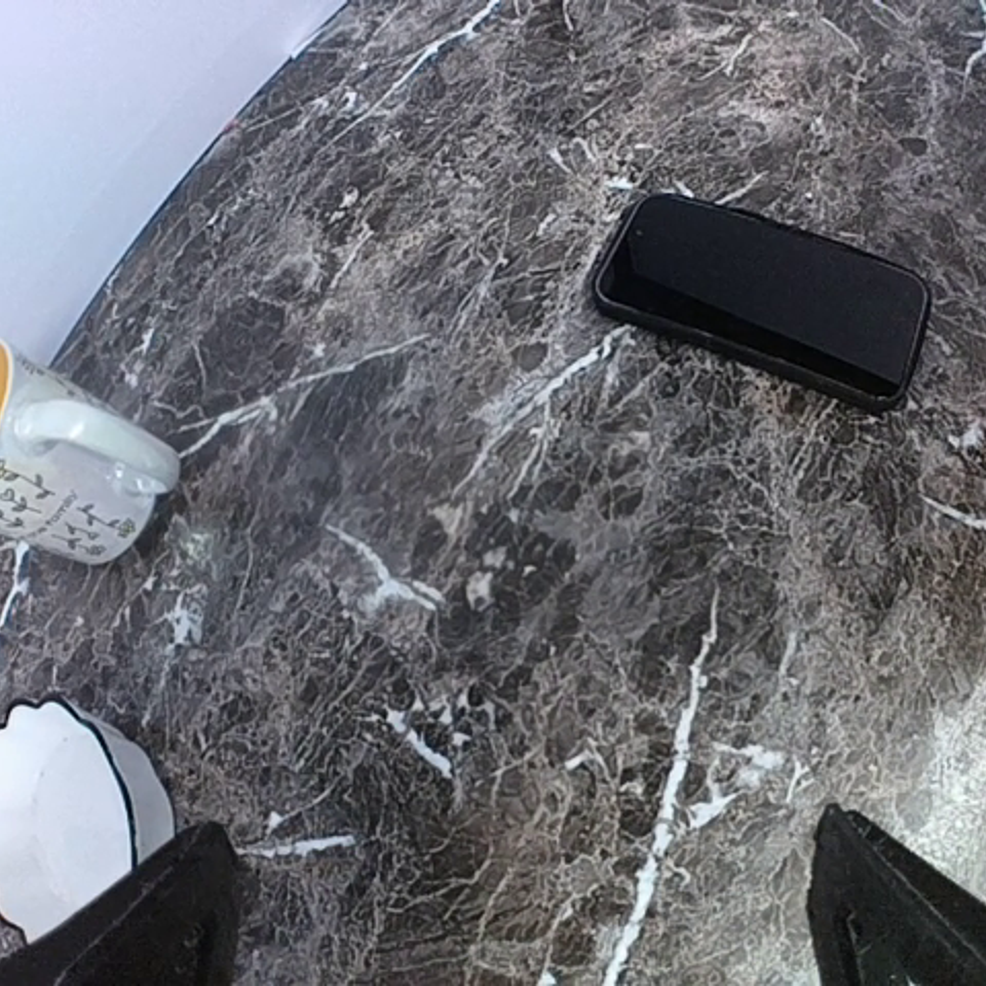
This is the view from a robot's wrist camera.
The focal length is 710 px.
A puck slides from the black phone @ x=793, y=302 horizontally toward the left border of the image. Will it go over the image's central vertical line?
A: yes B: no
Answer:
A
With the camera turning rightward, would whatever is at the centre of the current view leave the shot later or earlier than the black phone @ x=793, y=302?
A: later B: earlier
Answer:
B
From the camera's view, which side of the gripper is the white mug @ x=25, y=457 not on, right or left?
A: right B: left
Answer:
A
